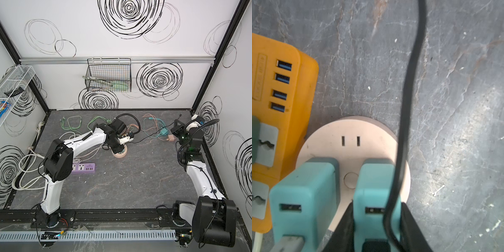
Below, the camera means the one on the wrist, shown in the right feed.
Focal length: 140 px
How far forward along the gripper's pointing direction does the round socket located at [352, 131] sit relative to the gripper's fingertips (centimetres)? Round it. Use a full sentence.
Moving straight along its axis, the tool tip reaches the level of the round socket located at [352, 131] after 4 centimetres.

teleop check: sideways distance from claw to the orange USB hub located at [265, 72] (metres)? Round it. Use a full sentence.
Relative to the jaws, the side-to-side position of the orange USB hub located at [265, 72] is 0.09 metres to the left.

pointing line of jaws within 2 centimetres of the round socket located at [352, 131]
no

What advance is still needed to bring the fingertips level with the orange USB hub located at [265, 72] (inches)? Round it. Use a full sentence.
Only counting the approach direction, the orange USB hub located at [265, 72] is forward of the fingertip plane by 2 inches.

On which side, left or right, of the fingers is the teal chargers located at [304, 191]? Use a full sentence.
Relative to my fingers, the teal chargers located at [304, 191] is on my left.

